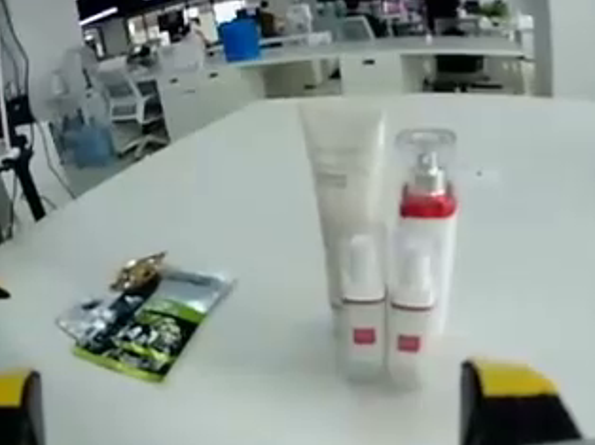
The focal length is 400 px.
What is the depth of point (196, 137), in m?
1.009
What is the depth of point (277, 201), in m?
0.565
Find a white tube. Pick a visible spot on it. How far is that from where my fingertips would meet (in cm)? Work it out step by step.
Where the fingertips would meet: at (282, 356), depth ≈ 12.8 cm
White tube: at (343, 139), depth ≈ 23.8 cm
Ahead = object depth - fingertip depth = 23.8 - 12.8 = 11.0 cm
Right of the fingertips ≈ 4.7 cm
Down from the fingertips ≈ -9.0 cm
Distance = sqrt(ahead^2 + right^2 + down^2) = sqrt(11.0^2 + 4.7^2 + (-9.0)^2) = 15.0 cm
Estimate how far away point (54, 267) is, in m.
0.503
